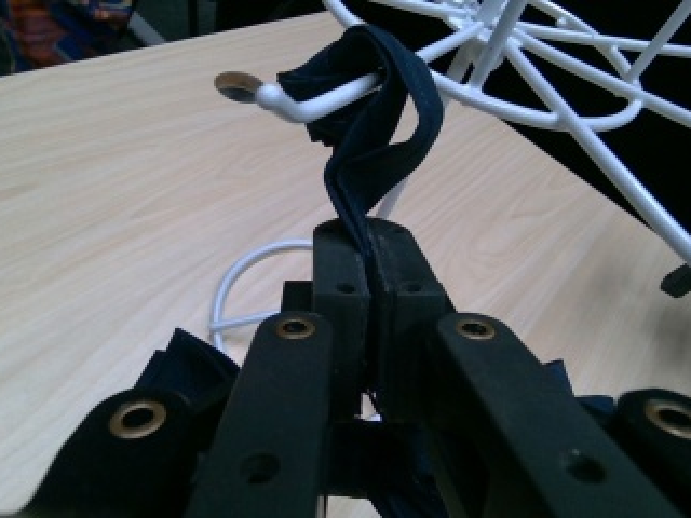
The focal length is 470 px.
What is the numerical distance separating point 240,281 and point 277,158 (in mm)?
131

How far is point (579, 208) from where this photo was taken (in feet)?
1.61

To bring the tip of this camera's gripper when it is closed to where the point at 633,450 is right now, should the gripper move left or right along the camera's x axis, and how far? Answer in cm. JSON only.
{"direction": "right", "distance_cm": 3.1}

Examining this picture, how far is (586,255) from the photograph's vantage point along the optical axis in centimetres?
44.4

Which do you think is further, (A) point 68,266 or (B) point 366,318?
(A) point 68,266

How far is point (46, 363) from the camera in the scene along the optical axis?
0.23 meters

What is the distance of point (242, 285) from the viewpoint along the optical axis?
301 millimetres

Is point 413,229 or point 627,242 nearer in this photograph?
point 413,229

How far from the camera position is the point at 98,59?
0.39 meters

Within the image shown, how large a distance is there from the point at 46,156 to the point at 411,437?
331 millimetres

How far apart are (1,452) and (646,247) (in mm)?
552

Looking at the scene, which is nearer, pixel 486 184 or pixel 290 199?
pixel 290 199

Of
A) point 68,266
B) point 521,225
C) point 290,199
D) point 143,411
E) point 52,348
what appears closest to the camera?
point 143,411

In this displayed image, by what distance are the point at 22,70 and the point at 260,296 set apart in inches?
36.26

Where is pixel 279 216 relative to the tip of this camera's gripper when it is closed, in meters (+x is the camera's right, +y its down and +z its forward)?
(-0.055, -0.033, 0.237)

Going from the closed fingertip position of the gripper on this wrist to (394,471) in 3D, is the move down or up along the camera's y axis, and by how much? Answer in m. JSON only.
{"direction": "down", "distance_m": 0.039}

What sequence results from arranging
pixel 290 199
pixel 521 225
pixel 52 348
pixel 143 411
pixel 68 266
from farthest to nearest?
pixel 521 225 → pixel 290 199 → pixel 68 266 → pixel 52 348 → pixel 143 411

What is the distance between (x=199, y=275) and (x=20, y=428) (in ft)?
0.41

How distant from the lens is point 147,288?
27.9cm

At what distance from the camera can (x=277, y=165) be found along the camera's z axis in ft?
1.26

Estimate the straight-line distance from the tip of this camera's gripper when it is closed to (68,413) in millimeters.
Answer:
195

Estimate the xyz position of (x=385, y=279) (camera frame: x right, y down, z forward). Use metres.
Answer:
(0.007, 0.004, 0.090)

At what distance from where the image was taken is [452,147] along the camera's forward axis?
0.48 metres

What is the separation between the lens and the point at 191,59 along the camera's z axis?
436 mm

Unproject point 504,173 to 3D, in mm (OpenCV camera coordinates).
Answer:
(161, -87, 484)

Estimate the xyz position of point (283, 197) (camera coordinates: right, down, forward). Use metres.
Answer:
(-0.048, -0.048, 0.363)

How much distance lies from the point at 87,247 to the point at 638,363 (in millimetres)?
412
